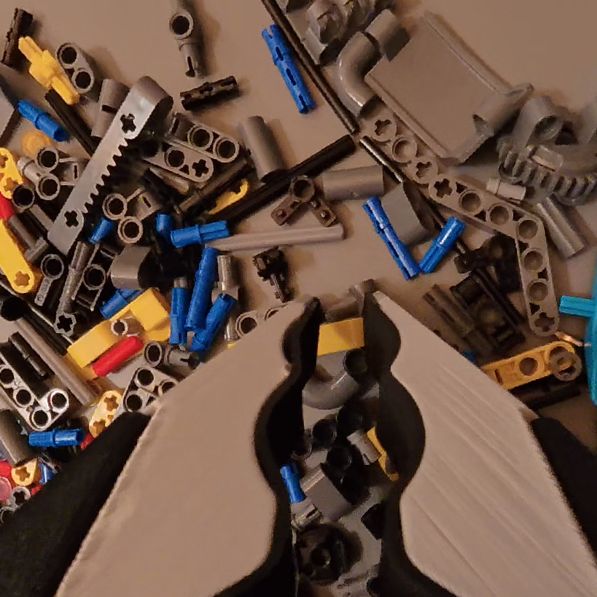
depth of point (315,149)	169mm.
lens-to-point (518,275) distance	151mm.
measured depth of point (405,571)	67mm.
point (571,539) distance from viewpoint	69mm.
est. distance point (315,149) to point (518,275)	66mm.
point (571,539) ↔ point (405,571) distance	22mm.
